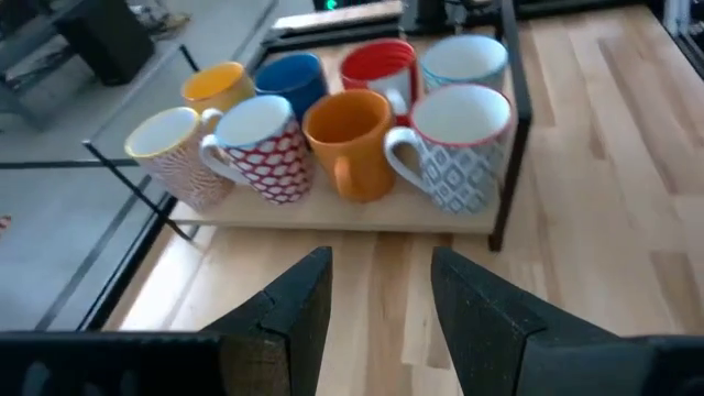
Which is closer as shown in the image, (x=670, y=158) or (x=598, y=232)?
(x=598, y=232)

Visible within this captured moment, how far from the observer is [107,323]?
0.43 metres

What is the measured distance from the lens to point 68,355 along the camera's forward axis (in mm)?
35

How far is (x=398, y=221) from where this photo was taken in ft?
1.25

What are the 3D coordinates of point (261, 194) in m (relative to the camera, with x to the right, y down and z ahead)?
(-0.110, -0.008, 0.420)

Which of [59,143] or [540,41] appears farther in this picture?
[59,143]

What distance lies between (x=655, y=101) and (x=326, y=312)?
1.917ft

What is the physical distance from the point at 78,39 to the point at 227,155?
3606 mm

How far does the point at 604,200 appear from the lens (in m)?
0.40

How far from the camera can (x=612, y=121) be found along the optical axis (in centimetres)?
46.8

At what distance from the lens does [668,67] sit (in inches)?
20.16

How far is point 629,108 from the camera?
18.78 inches

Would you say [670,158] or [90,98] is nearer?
[670,158]

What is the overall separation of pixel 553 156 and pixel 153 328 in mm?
530

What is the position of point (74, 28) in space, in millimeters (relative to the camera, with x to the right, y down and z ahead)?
(-2285, -1411, 2872)

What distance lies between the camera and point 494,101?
31.2cm

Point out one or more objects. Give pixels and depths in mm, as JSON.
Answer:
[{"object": "wooden board", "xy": [331, 212], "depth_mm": 410}]

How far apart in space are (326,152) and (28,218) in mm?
2883
